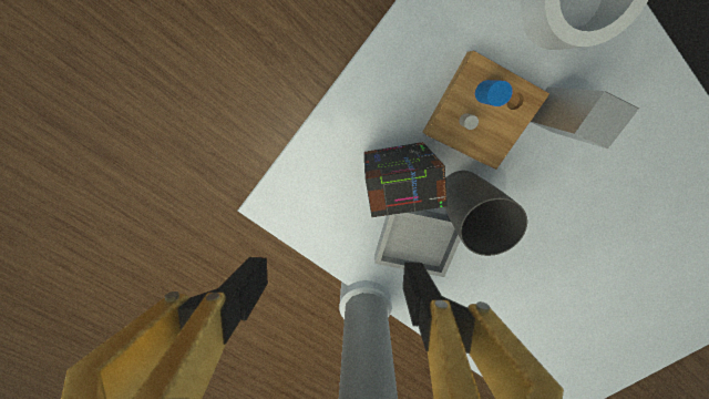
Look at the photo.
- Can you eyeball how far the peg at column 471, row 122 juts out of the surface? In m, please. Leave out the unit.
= 0.020
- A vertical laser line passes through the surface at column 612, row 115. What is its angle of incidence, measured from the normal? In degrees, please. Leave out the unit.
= 0
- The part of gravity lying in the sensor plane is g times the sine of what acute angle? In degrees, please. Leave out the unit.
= 24
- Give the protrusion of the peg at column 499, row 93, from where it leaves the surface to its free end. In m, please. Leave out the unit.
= 0.037
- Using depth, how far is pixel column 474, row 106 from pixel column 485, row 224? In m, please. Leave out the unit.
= 0.151
